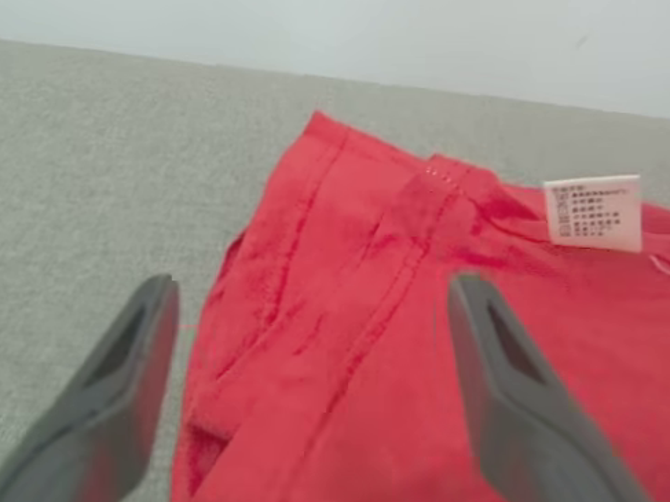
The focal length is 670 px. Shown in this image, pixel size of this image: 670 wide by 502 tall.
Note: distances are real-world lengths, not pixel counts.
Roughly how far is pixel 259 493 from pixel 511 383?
0.087m

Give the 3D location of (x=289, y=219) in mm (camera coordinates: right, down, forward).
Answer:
(-15, -11, 234)

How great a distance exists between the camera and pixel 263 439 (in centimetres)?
16.3

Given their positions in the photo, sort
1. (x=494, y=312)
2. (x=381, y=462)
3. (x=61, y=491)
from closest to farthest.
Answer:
(x=61, y=491), (x=494, y=312), (x=381, y=462)

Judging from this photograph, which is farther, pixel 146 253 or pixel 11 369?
pixel 146 253

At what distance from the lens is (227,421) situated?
16.7 centimetres

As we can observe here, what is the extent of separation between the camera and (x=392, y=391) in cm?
17.9

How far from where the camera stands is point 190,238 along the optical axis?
24.0 centimetres

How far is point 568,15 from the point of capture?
1.800ft

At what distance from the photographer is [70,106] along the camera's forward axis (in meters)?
0.317

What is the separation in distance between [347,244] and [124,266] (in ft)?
0.248

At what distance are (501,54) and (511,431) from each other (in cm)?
52.9

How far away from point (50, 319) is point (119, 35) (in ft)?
1.309

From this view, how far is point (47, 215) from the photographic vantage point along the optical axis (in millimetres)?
241

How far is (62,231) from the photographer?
234 millimetres

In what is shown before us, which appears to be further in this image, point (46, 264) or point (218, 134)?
point (218, 134)

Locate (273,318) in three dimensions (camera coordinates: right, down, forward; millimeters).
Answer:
(-18, 21, 200)

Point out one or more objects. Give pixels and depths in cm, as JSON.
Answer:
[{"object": "garment", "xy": [661, 413], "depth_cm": 16.5}]
